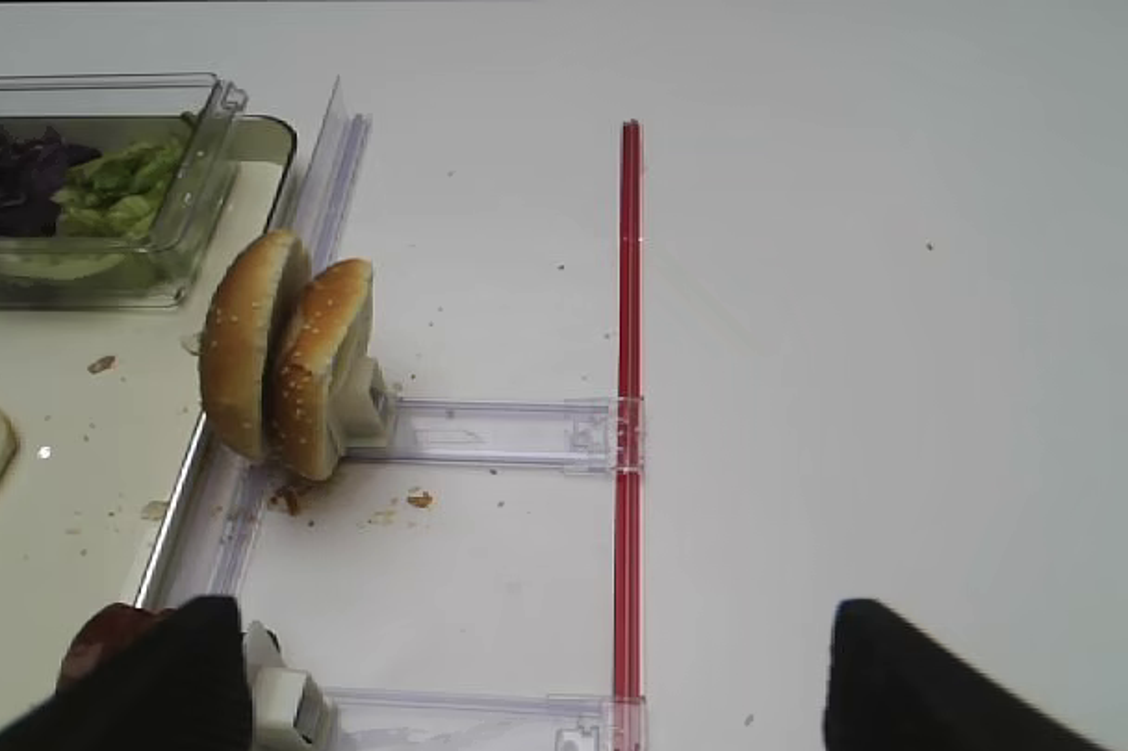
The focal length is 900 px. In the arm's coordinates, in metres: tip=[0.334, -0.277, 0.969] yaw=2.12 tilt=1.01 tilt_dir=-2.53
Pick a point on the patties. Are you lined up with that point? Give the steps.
Patties: at (99, 640)
Going straight down, the gripper lands: below the picture
Offset right in the picture ≈ -0.148 m
Offset up in the picture ≈ 0.066 m
Picture right, in the arm's axes = (cos(yaw), sin(yaw)) = (cos(2.12), sin(2.12)) = (-0.522, 0.853)
Picture up, in the arm's axes = (-sin(yaw), cos(yaw)) = (-0.853, -0.522)
Move = offset right · picture right + offset up · picture up = -0.148 · (-0.522, 0.853) + 0.066 · (-0.853, -0.522) = (0.021, -0.161) m
New position = tip + move = (0.334, -0.277) + (0.021, -0.161) = (0.355, -0.438) m
Length of the move = √(0.021² + (-0.161)²) = 0.162 m
Lined up (within 0.02 m)? 0.162 ≥ 0.02, so no
